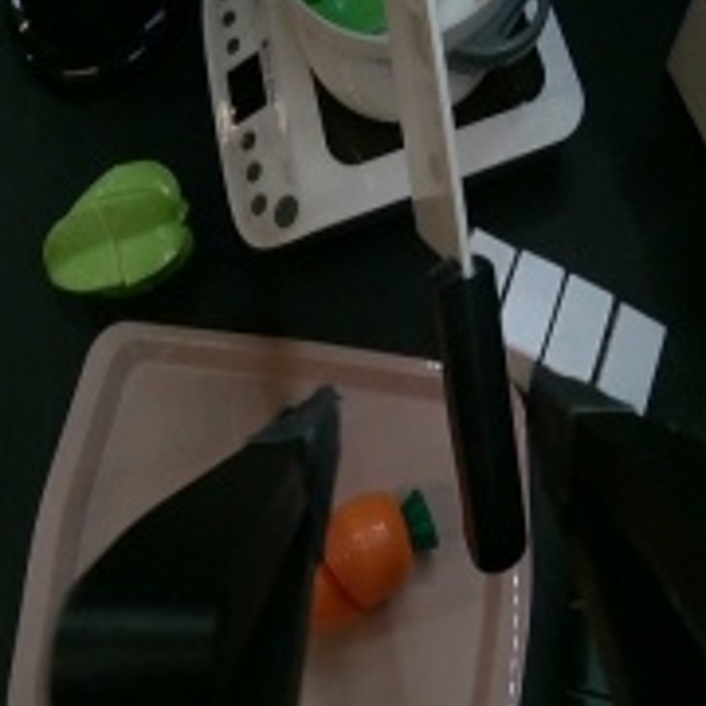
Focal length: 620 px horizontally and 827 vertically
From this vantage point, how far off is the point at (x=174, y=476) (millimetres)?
Roughly 325 millimetres.
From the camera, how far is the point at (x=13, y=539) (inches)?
Its depth is about 12.7 inches.
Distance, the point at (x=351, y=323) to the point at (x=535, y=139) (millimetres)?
Around 123 millimetres, point to point.
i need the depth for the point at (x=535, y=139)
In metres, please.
Approximately 0.318 metres.
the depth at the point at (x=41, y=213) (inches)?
14.7 inches from the camera.
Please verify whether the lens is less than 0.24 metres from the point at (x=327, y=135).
No
